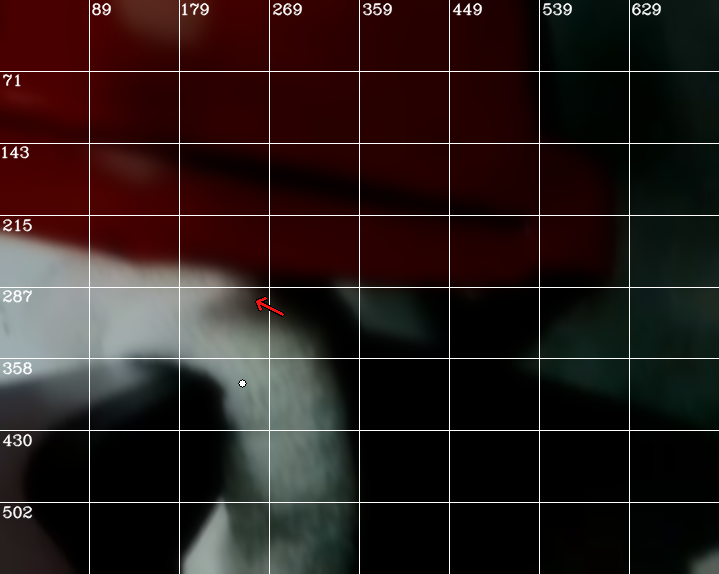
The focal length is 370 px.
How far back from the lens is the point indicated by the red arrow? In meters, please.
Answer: approximately 0.070 m
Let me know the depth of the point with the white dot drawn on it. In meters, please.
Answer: approximately 0.068 m
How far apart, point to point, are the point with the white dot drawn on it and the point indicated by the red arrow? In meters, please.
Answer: approximately 0.015 m
